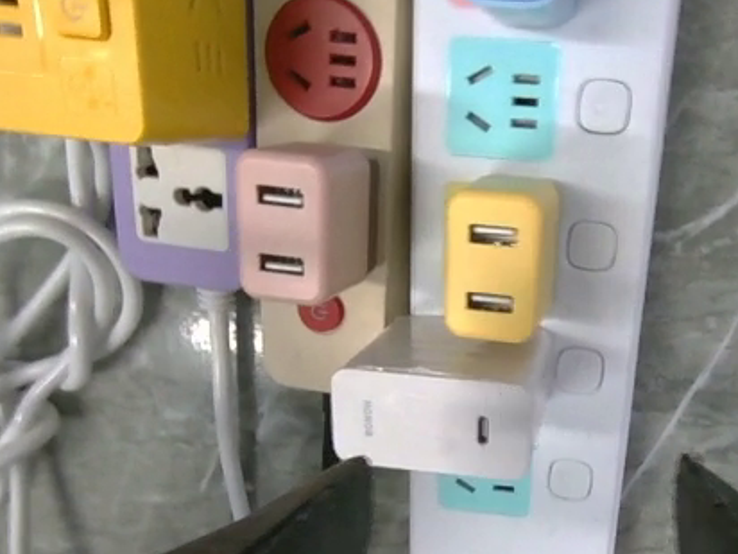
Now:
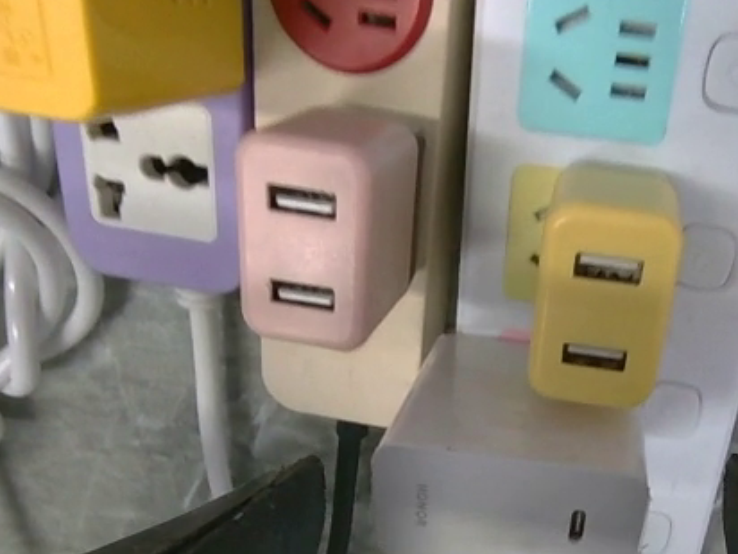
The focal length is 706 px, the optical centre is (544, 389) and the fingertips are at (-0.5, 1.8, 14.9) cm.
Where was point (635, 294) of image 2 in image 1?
[513, 253]
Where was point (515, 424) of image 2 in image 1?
[441, 360]
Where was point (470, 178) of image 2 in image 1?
[414, 195]
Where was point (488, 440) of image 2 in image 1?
[417, 366]
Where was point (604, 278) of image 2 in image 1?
[491, 243]
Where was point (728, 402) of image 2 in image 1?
[625, 362]
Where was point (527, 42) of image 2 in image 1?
[449, 92]
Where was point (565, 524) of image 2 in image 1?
[474, 428]
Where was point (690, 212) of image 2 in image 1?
[577, 210]
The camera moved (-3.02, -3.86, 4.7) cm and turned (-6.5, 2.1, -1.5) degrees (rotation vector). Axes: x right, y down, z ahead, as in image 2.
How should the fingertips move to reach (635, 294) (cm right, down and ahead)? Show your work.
In image 1: (513, 253)
Lens distortion: small
Corrected for the turn = (513, 253) rotated by (6.5, -2.1, 1.5) degrees = (490, 166)
Disparity in x = 490 - 635 = -145 px
Pixels from centre = 490 - 544 = -54 px
Depth = (focal length * move right - pixels from centre * move ahead) / disparity = (706 * (-3.02) - (-54) * 4.7) / (-145) = (-2132.12 - (-253.8)) / (-145) = -1878.32 / (-145) = 13.0 cm
Right of the camera = (x - centre x) * depth / focal length = (635 - 544) * 13.0 / 706 = 1.7 cm
Down from the camera = (y - centre y) * depth / focal length = (294 - 389) * 13.0 / 706 = -1.7 cm
Offset = (right, down, depth) - fingertips = (1.7, -1.7, 13.0) - (-0.5, 1.8, 14.9) = (2.2, -3.5, -1.9) cm
If I closed now, would that point be between the fingertips? no
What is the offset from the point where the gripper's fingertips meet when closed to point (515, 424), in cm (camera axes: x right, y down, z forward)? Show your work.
In image 1: (441, 360)
Lens distortion: small
Corrected for the turn = (441, 360) rotated by (6.5, -2.1, 1.5) degrees = (415, 276)
Disparity in y = 276 - 424 = -148 px
Pixels from centre = 276 - 389 = -113 px
Depth = (focal length * move down - pixels from centre * move ahead) / disparity = (706 * (-3.86) - (-113) * 4.7) / (-148) = (-2725.16 - (-531.1)) / (-148) = -2194.06 / (-148) = 14.8 cm
Right of the camera = (x - centre x) * depth / focal length = (515 - 544) * 14.8 / 706 = -0.6 cm
Down from the camera = (y - centre y) * depth / focal length = (424 - 389) * 14.8 / 706 = 0.7 cm
Offset = (right, down, depth) - fingertips = (-0.6, 0.7, 14.8) - (-0.5, 1.8, 14.9) = (-0.1, -1.1, -0.1) cm
If I closed now, would that point be between the fingertips? maybe
